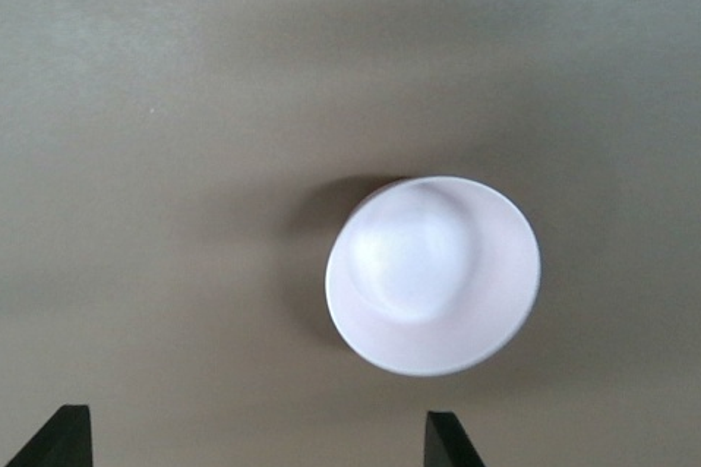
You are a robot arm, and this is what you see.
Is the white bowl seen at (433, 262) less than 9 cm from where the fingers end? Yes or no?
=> no
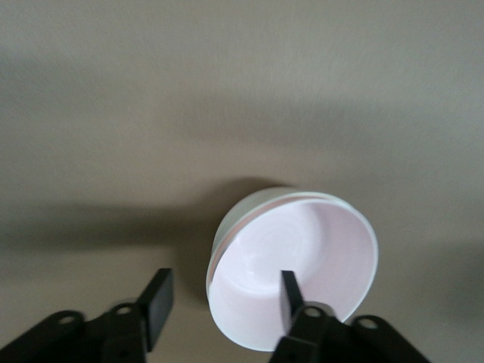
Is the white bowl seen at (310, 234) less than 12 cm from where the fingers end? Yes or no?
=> yes
